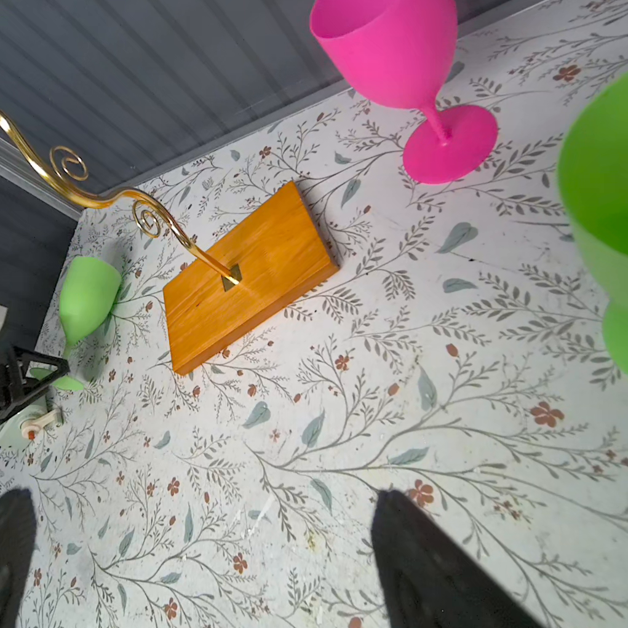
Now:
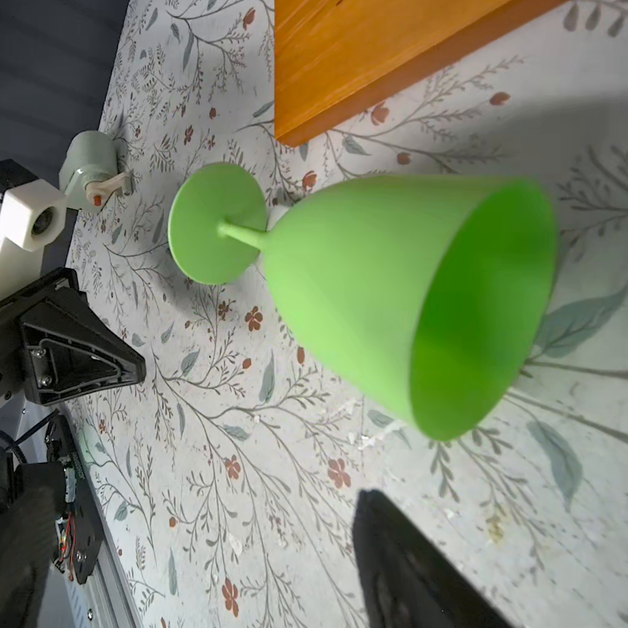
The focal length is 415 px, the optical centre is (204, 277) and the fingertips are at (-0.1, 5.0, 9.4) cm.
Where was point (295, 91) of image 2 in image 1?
[181, 346]
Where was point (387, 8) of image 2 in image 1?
[220, 308]
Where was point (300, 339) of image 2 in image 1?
[204, 488]
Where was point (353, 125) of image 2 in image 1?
[214, 360]
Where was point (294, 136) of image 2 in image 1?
[184, 368]
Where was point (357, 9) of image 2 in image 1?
[206, 309]
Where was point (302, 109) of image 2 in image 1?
[186, 354]
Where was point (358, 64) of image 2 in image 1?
[210, 333]
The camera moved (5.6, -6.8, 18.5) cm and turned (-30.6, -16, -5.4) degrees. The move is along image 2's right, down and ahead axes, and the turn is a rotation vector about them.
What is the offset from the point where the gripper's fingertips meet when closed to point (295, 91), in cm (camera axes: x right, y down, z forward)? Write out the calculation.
Same point in image 1: (181, 346)
Lens distortion: small, but non-square pixels can throw off triangulation
Depth by eye: about 25.5 cm
Right of the camera: about 5.6 cm
Down from the camera: about -10.8 cm
From the fingertips = (right, down, depth) - fingertips = (5.6, -10.8, 25.5) - (-0.1, 5.0, 9.4) = (5.7, -15.8, 16.1) cm
Between the fingers? no
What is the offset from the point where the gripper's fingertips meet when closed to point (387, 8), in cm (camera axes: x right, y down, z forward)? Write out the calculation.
Same point in image 1: (220, 308)
Lens distortion: small, but non-square pixels can throw off triangulation
Depth by eye: about 20.6 cm
Right of the camera: about 9.2 cm
Down from the camera: about -12.6 cm
From the fingertips = (right, down, depth) - fingertips = (9.2, -12.6, 20.6) - (-0.1, 5.0, 9.4) = (9.3, -17.6, 11.2) cm
Between the fingers? no
